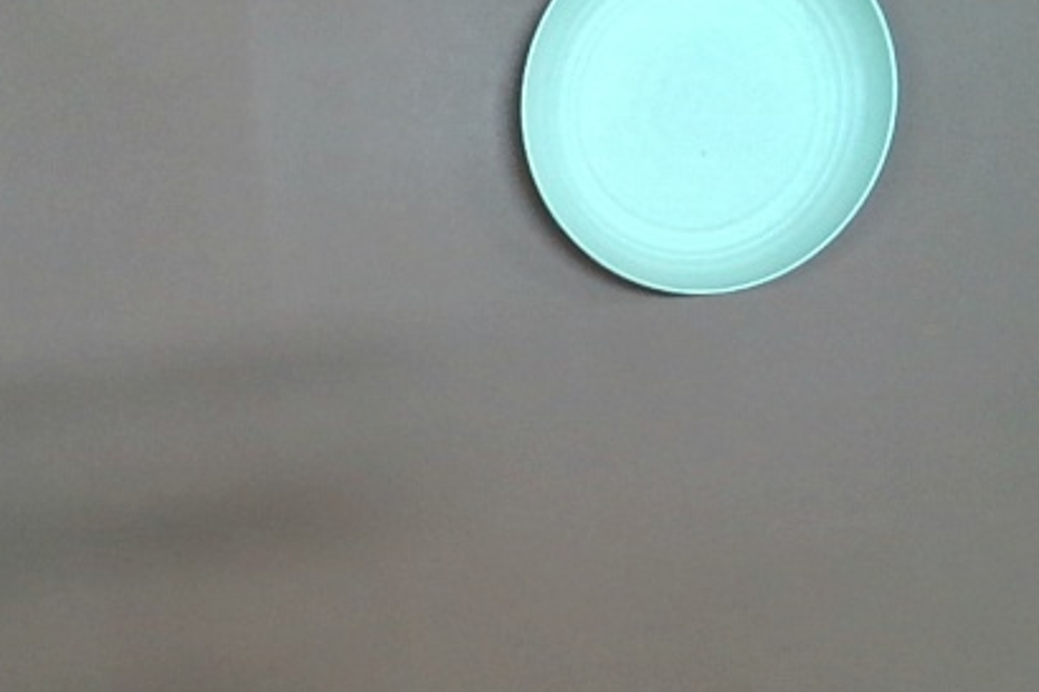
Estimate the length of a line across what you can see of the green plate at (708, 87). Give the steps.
Real span ~ 22.6 cm
Opposite edges: (523, 98), (895, 98)
Apparent span = 895 - 523 = 372 px
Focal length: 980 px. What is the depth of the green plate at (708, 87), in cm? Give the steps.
Distance from the camera = focal length * real span / apparent span = 980 * 22.6 / 372 = 59.5 cm
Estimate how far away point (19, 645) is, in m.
0.675
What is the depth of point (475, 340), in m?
0.634
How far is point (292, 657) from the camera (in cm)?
67.5
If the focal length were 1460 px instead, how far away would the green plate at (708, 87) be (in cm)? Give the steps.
Distance from the camera = focal length * real span / apparent span = 1460 * 22.6 / 372 = 88.7 cm
